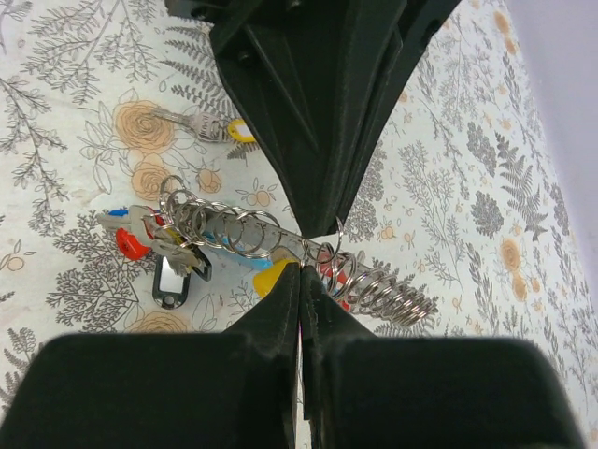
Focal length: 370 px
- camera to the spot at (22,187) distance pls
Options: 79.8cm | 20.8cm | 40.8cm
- 20.8cm
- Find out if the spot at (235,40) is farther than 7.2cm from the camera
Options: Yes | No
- Yes
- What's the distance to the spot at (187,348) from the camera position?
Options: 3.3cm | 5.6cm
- 3.3cm
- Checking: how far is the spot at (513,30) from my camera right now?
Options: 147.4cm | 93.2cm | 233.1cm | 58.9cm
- 58.9cm
